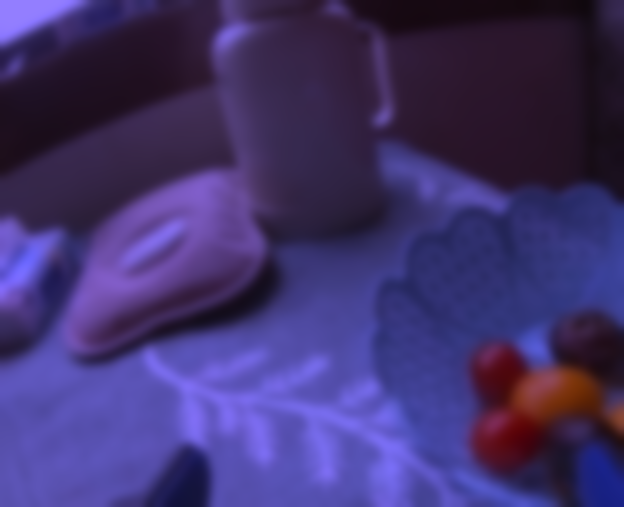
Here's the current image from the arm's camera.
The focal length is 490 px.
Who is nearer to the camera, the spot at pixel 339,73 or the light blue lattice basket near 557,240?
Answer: The light blue lattice basket near 557,240
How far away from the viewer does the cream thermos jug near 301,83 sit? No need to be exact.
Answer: ~0.35 m
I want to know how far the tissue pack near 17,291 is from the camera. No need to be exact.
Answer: ~0.37 m
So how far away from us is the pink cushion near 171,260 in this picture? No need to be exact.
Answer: ~0.34 m
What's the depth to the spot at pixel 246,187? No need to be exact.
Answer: ~0.42 m
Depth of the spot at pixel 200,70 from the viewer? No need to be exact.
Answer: ~0.58 m
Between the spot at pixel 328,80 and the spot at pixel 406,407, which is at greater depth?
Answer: The spot at pixel 328,80
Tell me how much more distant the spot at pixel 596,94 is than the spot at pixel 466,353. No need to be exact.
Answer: ~0.53 m
